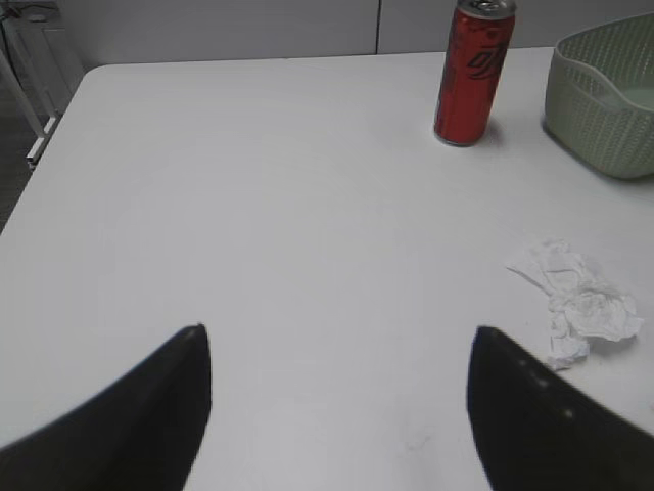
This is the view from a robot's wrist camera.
Operator: distance from camera to the basket, in cm?
Robot: 48.5 centimetres
